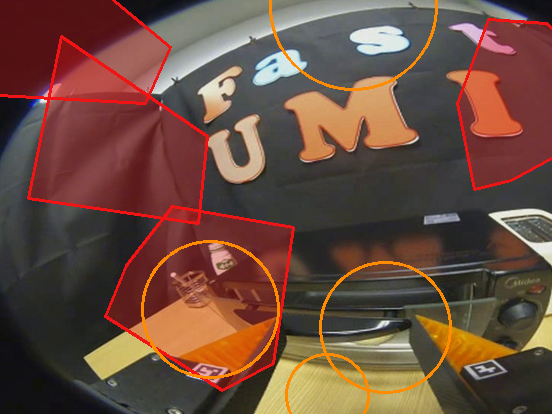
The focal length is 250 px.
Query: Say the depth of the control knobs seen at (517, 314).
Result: ~95 mm.
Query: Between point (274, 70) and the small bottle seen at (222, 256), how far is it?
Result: ~749 mm.
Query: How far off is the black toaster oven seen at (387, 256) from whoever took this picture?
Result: ~208 mm.
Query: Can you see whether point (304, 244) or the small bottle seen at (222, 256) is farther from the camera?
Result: The small bottle seen at (222, 256).
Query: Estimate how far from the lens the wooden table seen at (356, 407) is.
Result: ~166 mm.
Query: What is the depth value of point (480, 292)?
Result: ~123 mm.
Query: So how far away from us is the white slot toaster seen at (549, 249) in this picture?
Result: ~141 mm.
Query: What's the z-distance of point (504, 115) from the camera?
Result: ~430 mm.
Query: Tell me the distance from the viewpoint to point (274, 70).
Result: ~797 mm.
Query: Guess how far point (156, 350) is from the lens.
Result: ~418 mm.
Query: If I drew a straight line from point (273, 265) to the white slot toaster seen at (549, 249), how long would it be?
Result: ~327 mm.
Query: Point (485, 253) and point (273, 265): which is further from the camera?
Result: Point (273, 265).
